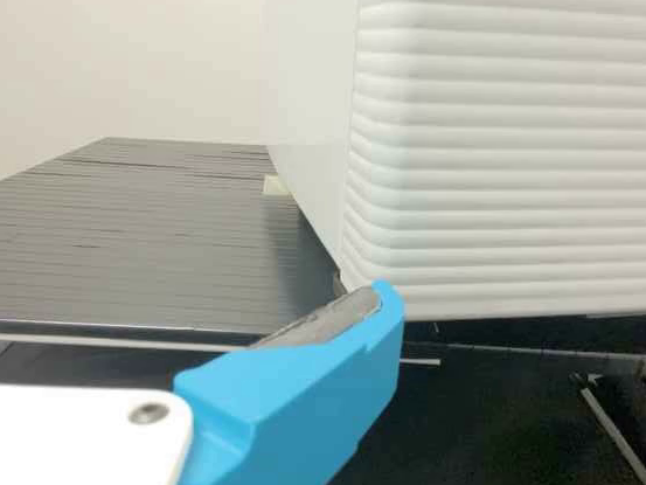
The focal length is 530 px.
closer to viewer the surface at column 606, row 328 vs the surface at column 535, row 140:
The surface at column 535, row 140
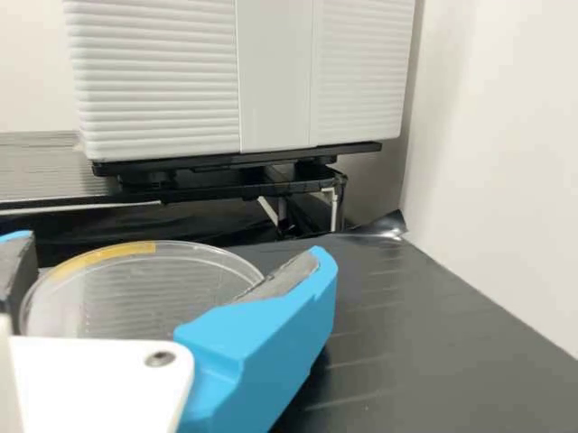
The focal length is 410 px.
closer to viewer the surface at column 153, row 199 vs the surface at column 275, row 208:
The surface at column 153, row 199
